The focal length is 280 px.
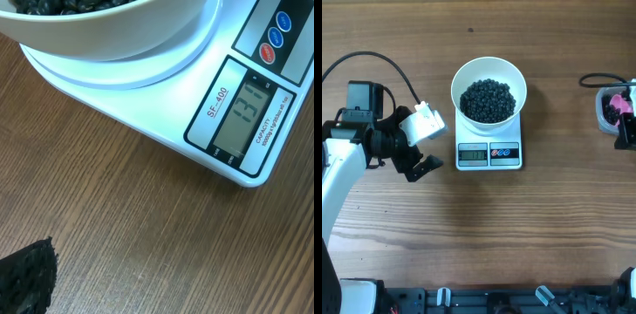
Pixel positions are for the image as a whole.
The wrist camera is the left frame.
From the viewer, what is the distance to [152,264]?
0.19m

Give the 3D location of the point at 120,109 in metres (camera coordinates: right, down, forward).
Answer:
(-0.023, -0.031, 0.188)

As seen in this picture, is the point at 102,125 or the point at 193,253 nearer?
the point at 193,253

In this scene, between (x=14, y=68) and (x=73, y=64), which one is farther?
(x=14, y=68)

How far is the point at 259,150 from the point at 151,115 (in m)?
0.07

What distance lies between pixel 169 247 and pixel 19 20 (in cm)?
14.9

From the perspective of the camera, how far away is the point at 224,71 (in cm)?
18.6

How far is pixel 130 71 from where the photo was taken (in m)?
0.18

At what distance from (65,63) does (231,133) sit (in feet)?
0.37

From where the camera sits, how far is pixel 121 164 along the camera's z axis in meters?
0.20

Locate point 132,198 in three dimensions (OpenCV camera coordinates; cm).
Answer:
(-1.6, 2.9, 19.9)

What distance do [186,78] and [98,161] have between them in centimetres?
8.4

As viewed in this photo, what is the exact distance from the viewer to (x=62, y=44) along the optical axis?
12.7 cm

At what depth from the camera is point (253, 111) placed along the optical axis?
183mm

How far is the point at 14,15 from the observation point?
0.361 ft

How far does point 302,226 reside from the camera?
18.4 centimetres

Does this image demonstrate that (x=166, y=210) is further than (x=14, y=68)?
No
